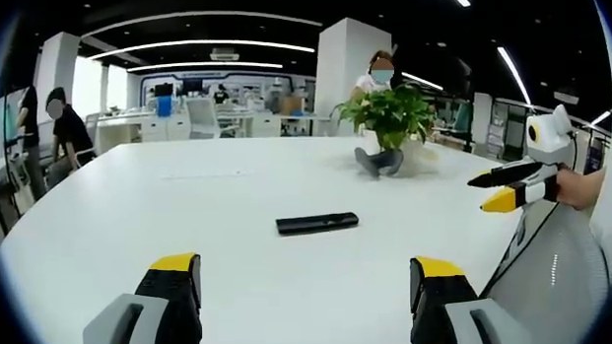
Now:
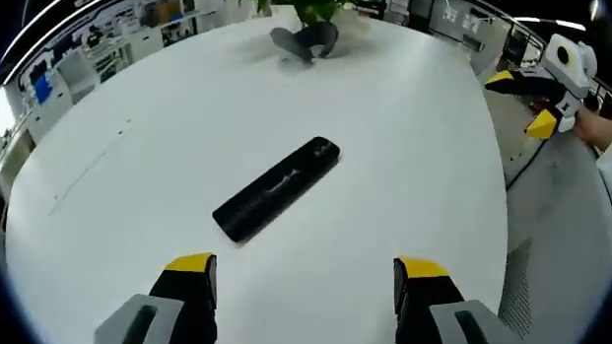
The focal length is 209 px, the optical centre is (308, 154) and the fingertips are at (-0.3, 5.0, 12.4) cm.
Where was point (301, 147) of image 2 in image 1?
[338, 213]
